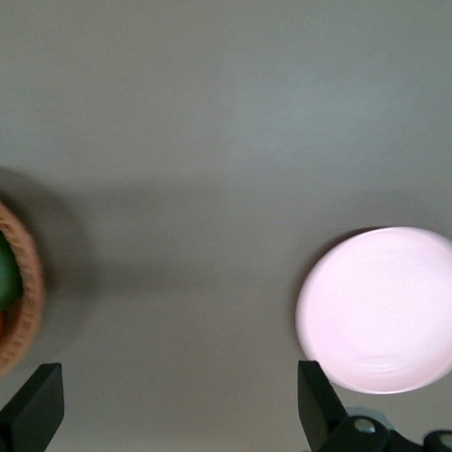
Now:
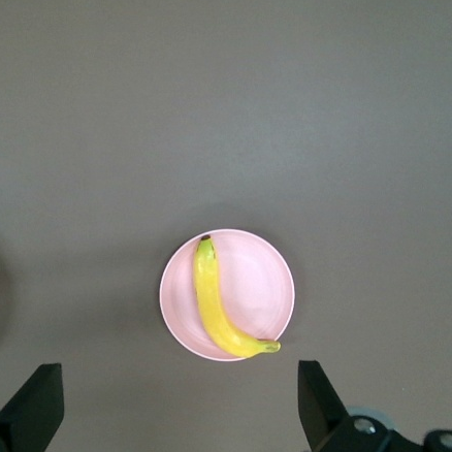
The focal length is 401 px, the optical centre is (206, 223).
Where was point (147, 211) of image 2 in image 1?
[293, 191]
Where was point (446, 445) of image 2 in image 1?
on the gripper
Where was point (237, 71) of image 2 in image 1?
[449, 9]
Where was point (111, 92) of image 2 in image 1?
[267, 20]
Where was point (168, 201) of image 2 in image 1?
[324, 181]
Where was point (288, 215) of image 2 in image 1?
out of view
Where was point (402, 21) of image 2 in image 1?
out of view
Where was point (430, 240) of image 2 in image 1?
out of view
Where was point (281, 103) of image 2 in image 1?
out of view
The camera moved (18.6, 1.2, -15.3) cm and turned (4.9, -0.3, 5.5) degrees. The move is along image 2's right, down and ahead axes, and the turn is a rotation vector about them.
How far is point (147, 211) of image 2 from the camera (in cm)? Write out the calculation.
In image 1: (293, 191)
Lens distortion: small
Corrected for the turn = (293, 191) rotated by (-4.9, 0.3, -5.5) degrees = (293, 217)
Shift in x = 293 - 147 = 146 px
Pixels from centre = 293 - 206 = 87 px
Depth = (focal length × move right - pixels from centre × move ahead) / shift = (401 × 18.6 - 87 × (-15.3)) / 146 = (7458.6 - (-1331.1)) / 146 = 8789.7 / 146 = 60.2 cm
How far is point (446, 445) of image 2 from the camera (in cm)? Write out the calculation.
In image 1: it moves with the camera, so can't triangulate
Estimated depth ≈ 9.4 cm
